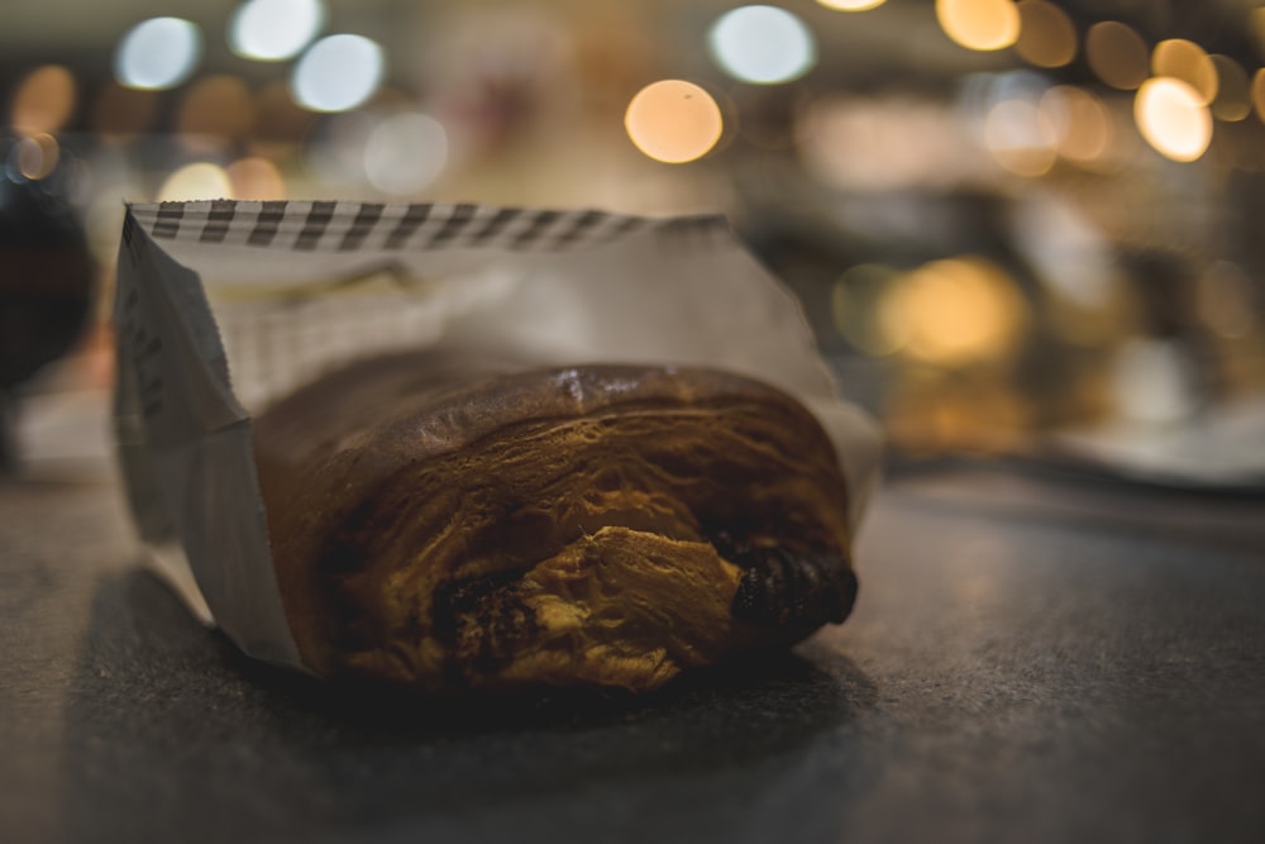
The picture puts the spot at pixel (700, 254) at a depth of 307 millimeters.
The golden brown crust seen at (549, 523) lies at a distance from the spot at pixel (700, 254) of about 85 millimeters.
The spot at pixel (487, 575) and the spot at pixel (602, 710) are 26 millimeters apart.
Looking through the camera, the golden brown crust seen at (549, 523) is about 241 millimeters away.
In this image, the depth of the spot at pixel (363, 478) is roughly 235 millimeters.
